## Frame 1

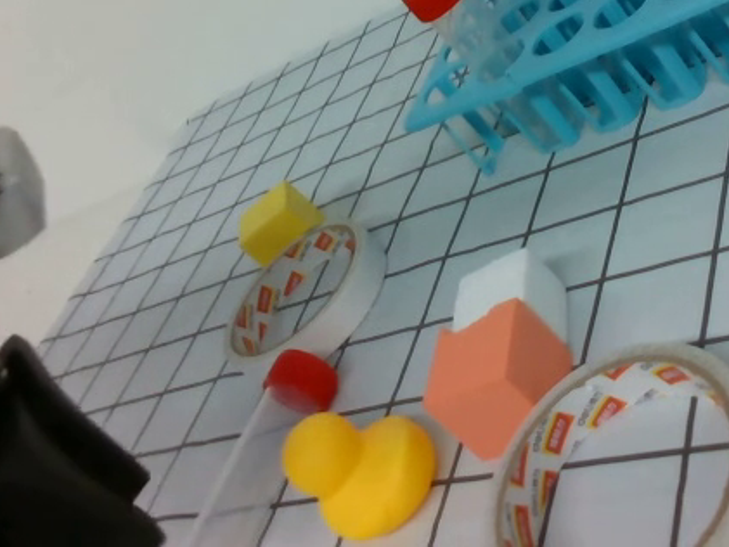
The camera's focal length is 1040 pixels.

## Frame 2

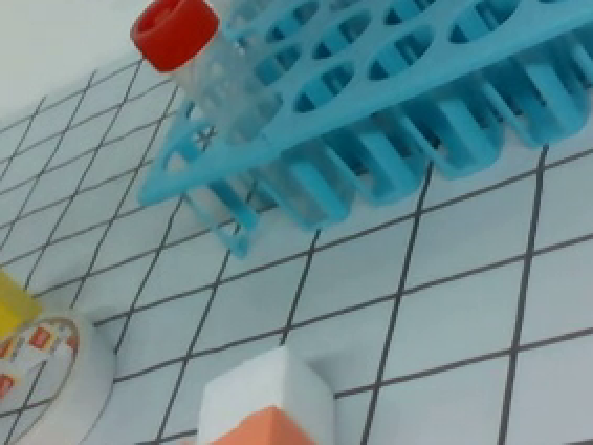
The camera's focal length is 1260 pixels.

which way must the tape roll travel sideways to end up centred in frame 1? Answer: left
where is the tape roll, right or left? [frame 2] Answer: left
